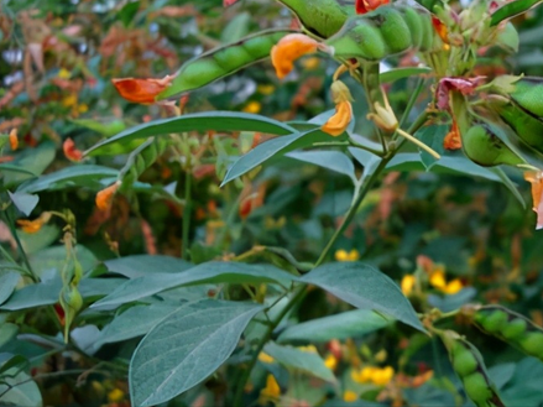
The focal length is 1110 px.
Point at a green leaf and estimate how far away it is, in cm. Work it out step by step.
Location: (199, 126)
Endpoints: (88, 151), (291, 126)
Size in pixels = sqrt((291 - 88)^2 + (151 - 126)^2) = 205 px
Actual size: about 5.9 cm
Depth = focal length * actual size / size in pixels = 1110 * 5.9 / 205 = 31.9 cm
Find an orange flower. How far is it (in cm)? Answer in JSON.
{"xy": [542, 194], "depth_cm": 29.5}
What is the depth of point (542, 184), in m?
0.296
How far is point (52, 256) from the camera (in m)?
0.396
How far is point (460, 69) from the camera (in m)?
0.318
